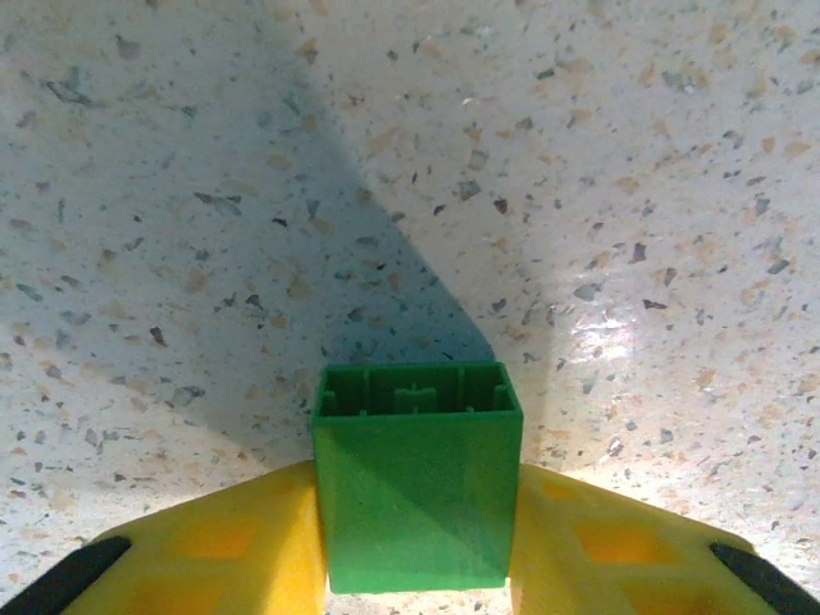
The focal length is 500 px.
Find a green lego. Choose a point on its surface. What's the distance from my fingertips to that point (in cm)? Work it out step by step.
Where the fingertips would meet: pixel (416, 489), depth ≈ 9.3 cm
Green lego: pixel (417, 479), depth ≈ 7.8 cm
Ahead = object depth - fingertip depth = 7.8 - 9.3 = -1.5 cm
Right of the fingertips ≈ 0.0 cm
Down from the fingertips ≈ -0.7 cm
Straight-line distance = sqrt(ahead^2 + right^2 + down^2) = sqrt((-1.5)^2 + 0.0^2 + (-0.7)^2) = 1.7 cm
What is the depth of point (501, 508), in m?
0.08
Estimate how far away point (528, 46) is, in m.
0.07
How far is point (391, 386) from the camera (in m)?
0.08
